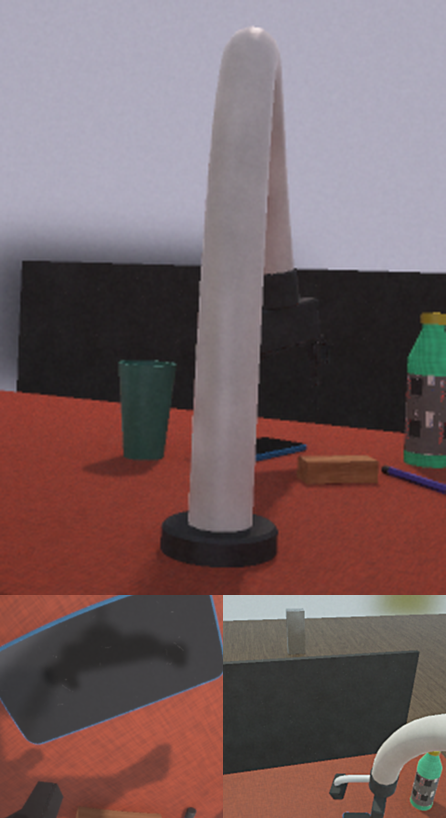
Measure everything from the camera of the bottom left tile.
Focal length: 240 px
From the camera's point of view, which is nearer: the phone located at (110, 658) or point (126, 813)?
I'd say the phone located at (110, 658).
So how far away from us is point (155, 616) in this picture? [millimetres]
Around 124 millimetres.
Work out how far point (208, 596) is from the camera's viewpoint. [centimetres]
I'd say 11.8 centimetres.
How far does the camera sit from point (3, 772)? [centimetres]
Somewhere near 18.9 centimetres.
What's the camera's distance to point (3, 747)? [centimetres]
Close to 17.5 centimetres.
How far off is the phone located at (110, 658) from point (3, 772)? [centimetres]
It's about 13.6 centimetres.
